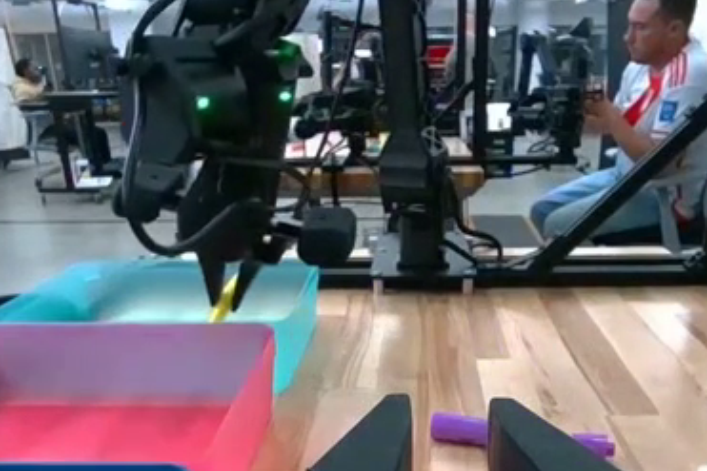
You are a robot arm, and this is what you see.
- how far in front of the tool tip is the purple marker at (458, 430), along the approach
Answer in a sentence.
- Only counting the approach direction, the purple marker at (458, 430) is forward of the fingertip plane by 10.3 inches.
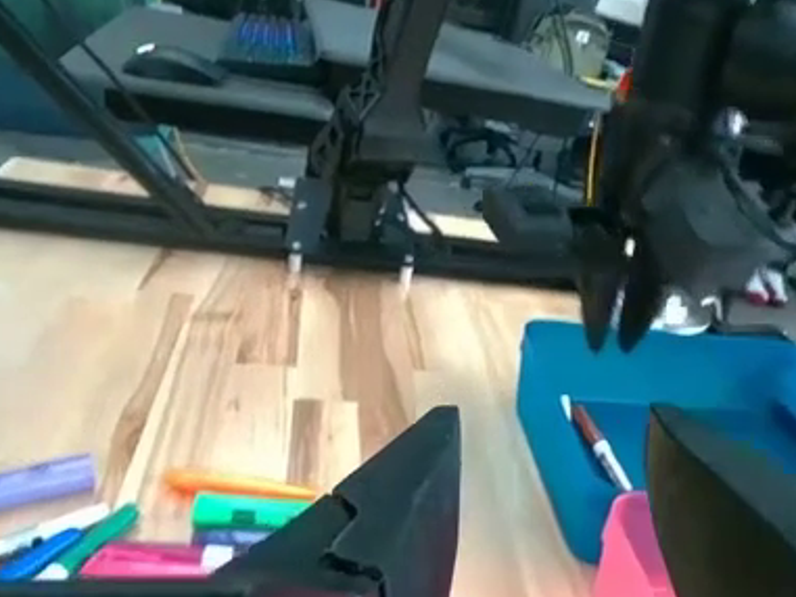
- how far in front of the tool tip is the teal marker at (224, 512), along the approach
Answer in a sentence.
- Only counting the approach direction, the teal marker at (224, 512) is forward of the fingertip plane by 8.0 inches.
